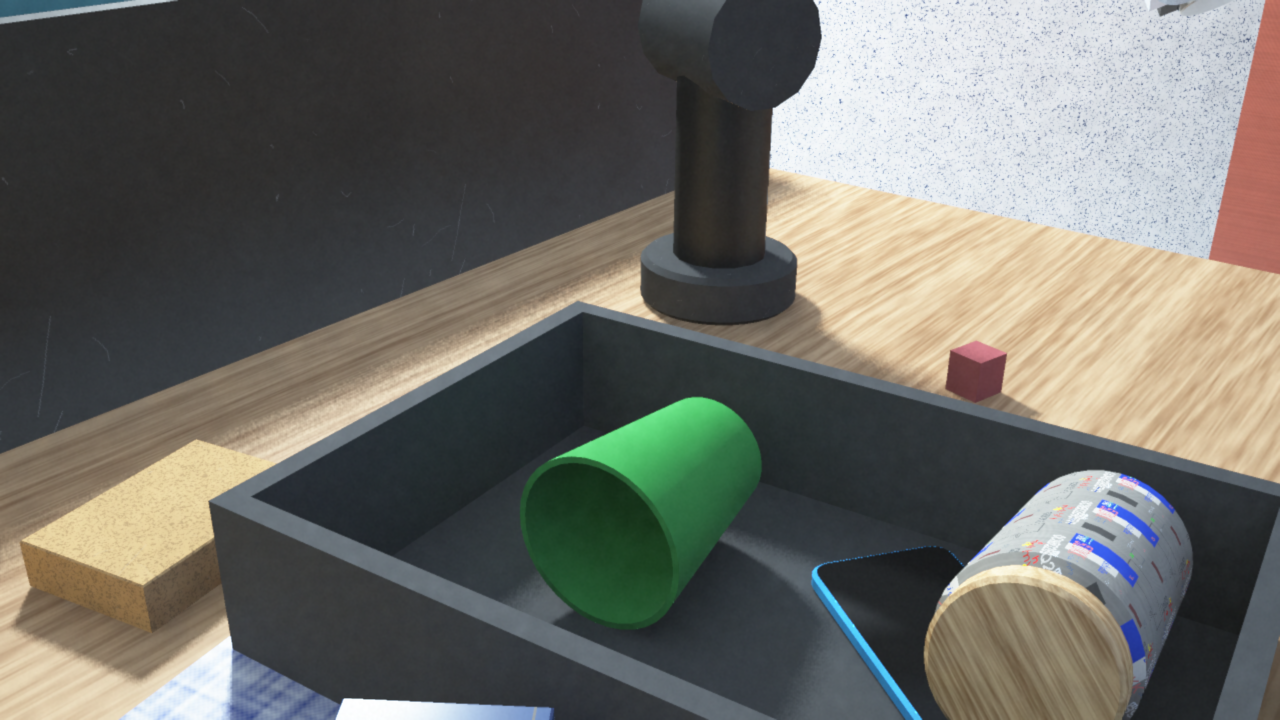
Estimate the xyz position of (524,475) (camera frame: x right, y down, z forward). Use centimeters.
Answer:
(-6.2, 6.2, 65.9)

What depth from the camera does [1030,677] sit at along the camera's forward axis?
409 mm

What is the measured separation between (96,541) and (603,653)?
0.28m

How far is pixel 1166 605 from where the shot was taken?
0.45m

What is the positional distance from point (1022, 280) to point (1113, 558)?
0.54 metres

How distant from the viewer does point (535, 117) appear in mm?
1095

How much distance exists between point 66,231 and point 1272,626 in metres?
0.70

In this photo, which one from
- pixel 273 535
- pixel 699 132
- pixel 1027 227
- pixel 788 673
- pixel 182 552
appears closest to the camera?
pixel 273 535

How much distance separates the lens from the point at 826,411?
2.022 ft

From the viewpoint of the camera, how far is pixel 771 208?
1.10 meters

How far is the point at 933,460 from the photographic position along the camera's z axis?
1.945 ft

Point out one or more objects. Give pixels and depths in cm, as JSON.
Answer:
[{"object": "box", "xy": [142, 539], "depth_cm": 56.0}, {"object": "block", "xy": [975, 371], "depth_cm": 74.4}]

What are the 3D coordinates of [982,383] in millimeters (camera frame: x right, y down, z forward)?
(210, 14, 748)

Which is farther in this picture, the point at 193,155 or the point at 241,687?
the point at 193,155

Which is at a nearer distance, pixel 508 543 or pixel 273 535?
pixel 273 535

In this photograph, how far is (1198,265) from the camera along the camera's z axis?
97.5 cm

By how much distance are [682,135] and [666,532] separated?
0.41 m

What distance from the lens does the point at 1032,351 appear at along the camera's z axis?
32.33 inches
